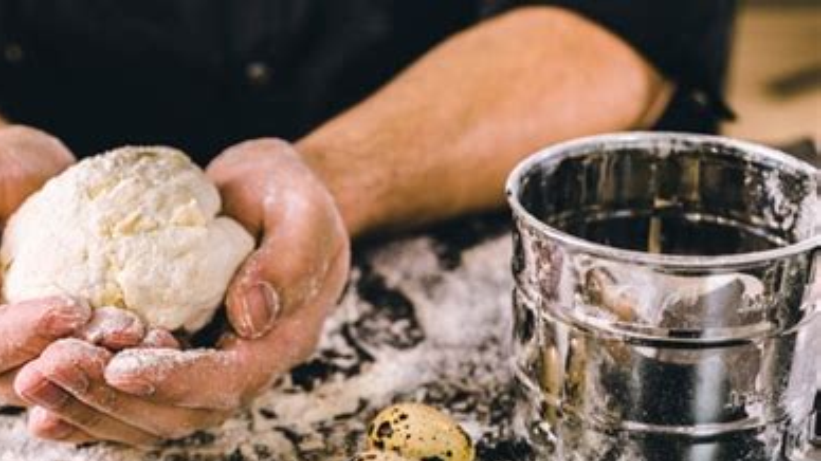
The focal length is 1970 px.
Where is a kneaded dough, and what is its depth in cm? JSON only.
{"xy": [125, 240], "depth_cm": 67.6}
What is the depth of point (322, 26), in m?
0.895
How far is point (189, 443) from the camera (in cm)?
68.6
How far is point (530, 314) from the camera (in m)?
0.644
